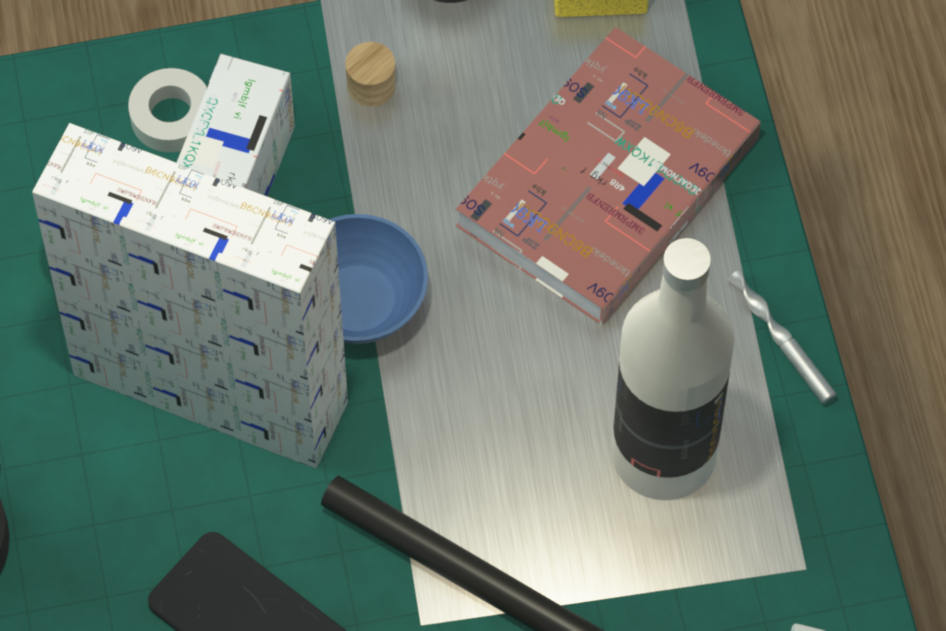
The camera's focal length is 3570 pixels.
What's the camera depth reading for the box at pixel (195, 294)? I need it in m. 2.38
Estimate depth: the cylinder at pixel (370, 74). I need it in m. 2.67
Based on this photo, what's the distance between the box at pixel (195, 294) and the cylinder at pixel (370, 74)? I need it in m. 0.35
